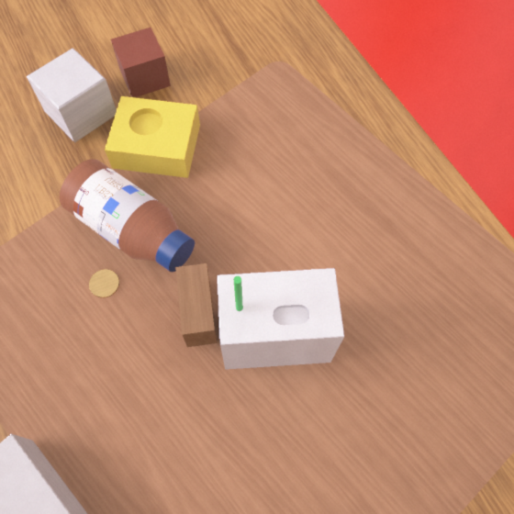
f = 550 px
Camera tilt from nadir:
25°
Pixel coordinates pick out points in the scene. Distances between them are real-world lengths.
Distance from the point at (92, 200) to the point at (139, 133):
86 millimeters
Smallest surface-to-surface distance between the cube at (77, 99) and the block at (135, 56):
21 millimeters
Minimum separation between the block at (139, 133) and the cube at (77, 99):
9 millimeters
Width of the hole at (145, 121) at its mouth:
28 millimeters
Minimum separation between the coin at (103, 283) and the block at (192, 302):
48 millimeters
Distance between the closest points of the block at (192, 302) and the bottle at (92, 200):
6 millimeters
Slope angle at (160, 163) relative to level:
90°
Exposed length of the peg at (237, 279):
48 millimeters
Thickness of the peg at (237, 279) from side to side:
5 millimeters
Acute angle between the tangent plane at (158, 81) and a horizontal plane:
90°
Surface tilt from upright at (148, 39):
90°
